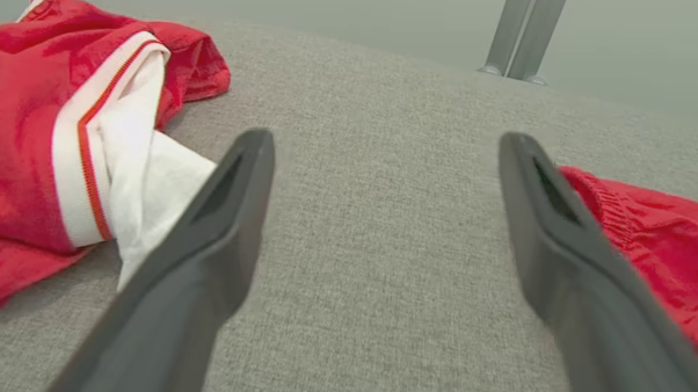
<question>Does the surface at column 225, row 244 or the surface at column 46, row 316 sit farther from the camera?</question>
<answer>The surface at column 46, row 316.</answer>
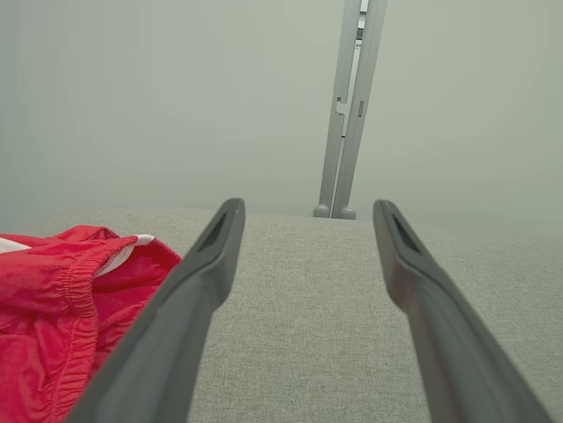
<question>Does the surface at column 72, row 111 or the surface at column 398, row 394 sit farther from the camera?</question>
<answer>The surface at column 72, row 111.</answer>
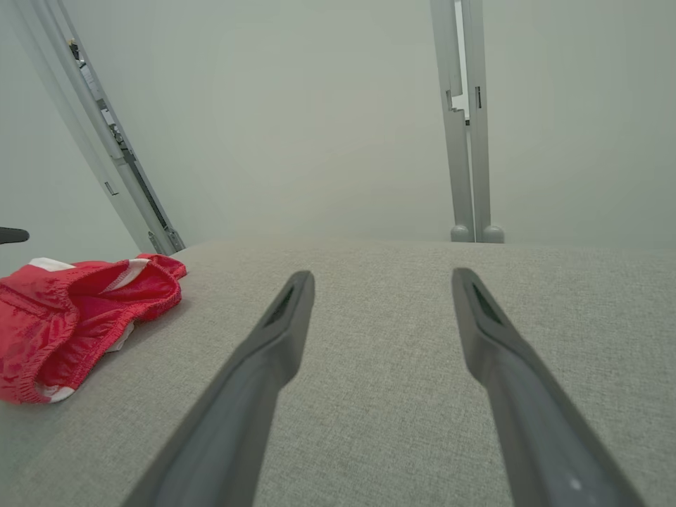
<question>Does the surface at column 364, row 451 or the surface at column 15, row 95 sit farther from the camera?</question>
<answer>The surface at column 15, row 95.</answer>
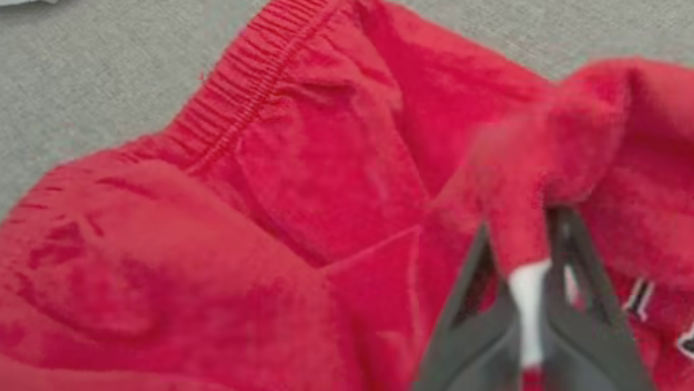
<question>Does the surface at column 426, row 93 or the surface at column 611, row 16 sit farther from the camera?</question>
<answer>The surface at column 611, row 16.</answer>
